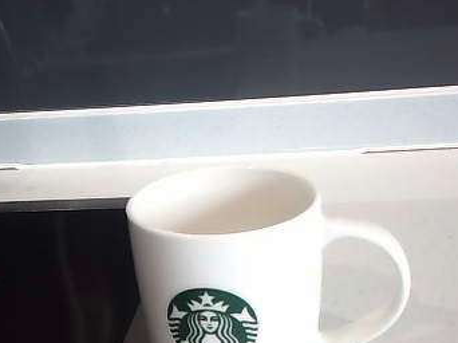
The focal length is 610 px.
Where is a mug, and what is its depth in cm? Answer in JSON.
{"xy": [229, 240], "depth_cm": 22.9}
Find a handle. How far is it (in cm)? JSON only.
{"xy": [346, 339], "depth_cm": 29.7}
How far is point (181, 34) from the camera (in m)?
0.574
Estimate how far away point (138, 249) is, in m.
0.258
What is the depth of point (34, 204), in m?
0.513
